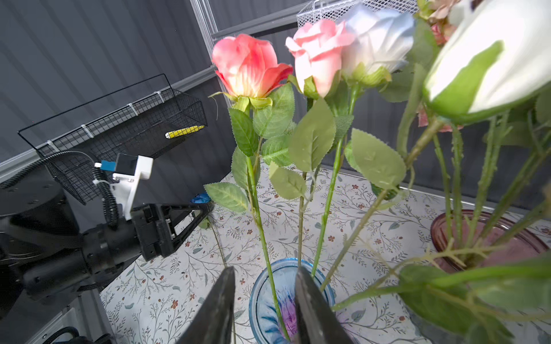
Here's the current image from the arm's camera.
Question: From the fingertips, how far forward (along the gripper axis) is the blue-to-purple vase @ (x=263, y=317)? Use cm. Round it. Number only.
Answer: 7

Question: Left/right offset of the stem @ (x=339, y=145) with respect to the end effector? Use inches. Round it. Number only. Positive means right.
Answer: 3

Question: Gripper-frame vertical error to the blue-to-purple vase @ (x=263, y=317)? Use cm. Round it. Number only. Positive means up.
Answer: -17

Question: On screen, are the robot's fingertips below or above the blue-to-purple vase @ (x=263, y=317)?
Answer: Above.

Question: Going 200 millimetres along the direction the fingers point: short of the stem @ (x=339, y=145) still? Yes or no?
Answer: No.

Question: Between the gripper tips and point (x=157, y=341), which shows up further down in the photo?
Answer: Point (x=157, y=341).

